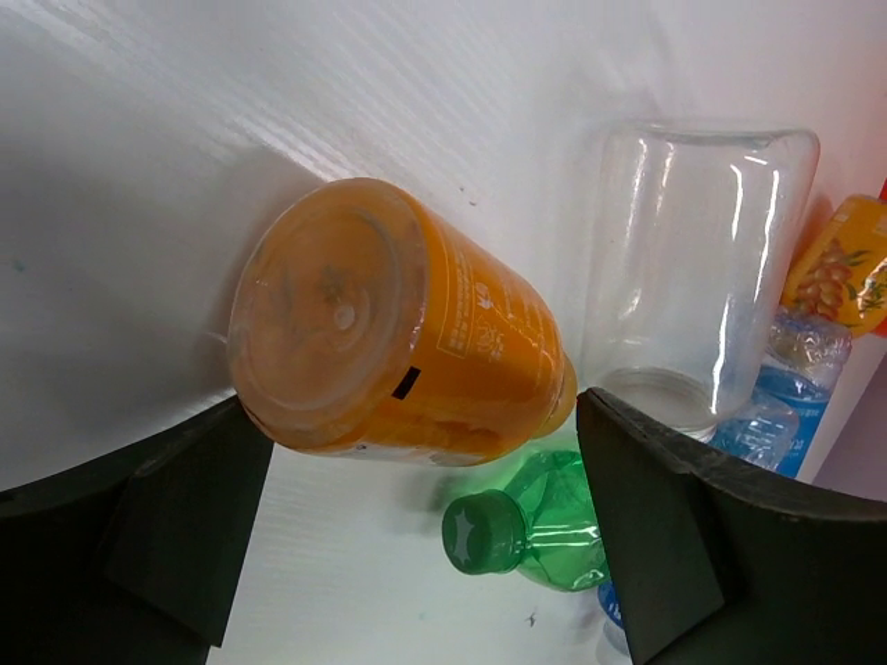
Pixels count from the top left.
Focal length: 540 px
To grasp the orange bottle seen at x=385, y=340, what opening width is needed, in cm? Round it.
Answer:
Probably around 6 centimetres.
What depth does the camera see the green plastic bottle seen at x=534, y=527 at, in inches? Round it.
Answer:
The camera is 9 inches from the green plastic bottle seen at x=534, y=527.
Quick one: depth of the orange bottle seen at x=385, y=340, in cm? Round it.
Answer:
The camera is 10 centimetres from the orange bottle seen at x=385, y=340.
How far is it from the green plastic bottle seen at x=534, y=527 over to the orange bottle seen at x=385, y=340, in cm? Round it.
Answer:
15 centimetres or so.
